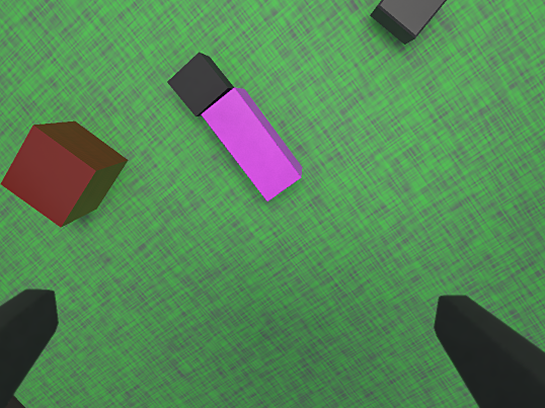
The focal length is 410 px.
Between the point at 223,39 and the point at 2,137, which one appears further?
the point at 2,137

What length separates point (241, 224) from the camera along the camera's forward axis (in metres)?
0.370

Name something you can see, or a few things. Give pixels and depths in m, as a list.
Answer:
- block (253, 143): 0.300 m
- cube (200, 84): 0.309 m

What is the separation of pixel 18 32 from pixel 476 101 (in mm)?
386

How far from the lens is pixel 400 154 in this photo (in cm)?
34.3

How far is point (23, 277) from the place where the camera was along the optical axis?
0.403 meters

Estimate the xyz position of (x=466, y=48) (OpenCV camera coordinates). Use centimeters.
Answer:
(15.0, -12.1, 31.9)

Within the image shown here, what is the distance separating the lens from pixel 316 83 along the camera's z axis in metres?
0.334

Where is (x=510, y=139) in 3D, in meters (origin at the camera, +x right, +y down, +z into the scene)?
(0.191, -0.052, 0.333)

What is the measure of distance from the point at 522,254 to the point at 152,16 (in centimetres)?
37.0

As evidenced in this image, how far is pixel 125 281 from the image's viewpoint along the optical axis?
1.294 feet

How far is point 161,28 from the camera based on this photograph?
0.334 metres

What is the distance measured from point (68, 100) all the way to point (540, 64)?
0.388 meters

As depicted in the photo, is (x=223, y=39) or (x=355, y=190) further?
(x=355, y=190)

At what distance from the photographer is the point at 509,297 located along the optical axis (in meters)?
0.366

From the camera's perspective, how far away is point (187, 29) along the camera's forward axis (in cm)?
33.2

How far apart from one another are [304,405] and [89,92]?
0.360 metres
